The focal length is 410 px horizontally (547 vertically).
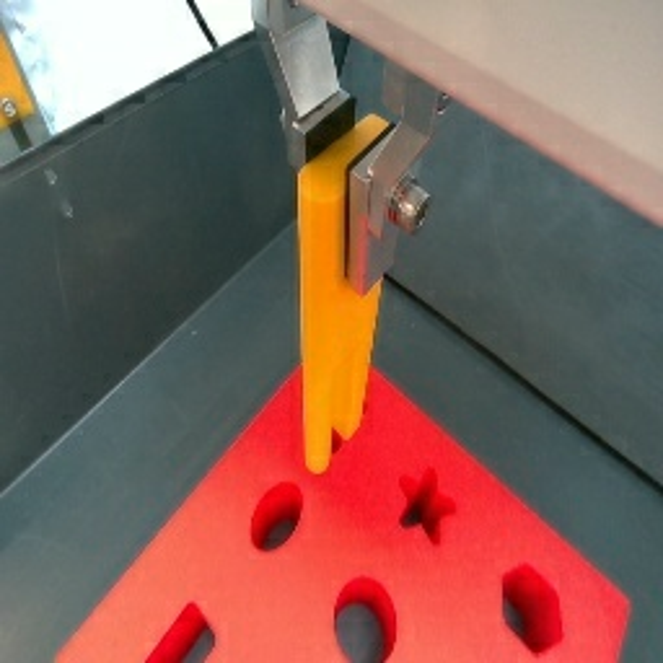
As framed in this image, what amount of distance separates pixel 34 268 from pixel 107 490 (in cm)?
13.3

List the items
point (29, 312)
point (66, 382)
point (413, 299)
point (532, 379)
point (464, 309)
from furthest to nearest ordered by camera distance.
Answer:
1. point (413, 299)
2. point (464, 309)
3. point (532, 379)
4. point (66, 382)
5. point (29, 312)

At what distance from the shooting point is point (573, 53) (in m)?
0.06

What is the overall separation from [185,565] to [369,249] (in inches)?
7.30

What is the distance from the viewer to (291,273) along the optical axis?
42.3 cm

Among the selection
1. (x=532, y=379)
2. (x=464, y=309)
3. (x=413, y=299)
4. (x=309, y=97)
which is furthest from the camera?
(x=413, y=299)

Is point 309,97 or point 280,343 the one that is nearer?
point 309,97

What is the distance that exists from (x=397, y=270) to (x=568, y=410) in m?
0.18

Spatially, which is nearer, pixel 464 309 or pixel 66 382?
pixel 66 382

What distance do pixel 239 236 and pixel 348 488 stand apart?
0.23 metres

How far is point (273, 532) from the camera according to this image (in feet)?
0.92

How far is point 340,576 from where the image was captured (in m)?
0.23

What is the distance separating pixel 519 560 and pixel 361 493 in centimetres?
9.9

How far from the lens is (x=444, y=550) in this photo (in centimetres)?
24.3

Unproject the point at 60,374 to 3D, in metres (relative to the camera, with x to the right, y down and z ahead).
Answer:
(-0.207, 0.025, 0.314)

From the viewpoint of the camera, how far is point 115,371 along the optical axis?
0.35m

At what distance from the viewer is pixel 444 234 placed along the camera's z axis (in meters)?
0.39

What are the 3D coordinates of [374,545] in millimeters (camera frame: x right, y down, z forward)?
(30, 97, 244)

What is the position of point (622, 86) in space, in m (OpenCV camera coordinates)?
(0.043, -0.027, 0.058)

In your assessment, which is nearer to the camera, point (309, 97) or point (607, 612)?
point (309, 97)

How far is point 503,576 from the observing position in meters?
0.24

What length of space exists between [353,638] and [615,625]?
14.9 cm

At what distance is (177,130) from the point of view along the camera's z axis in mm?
330
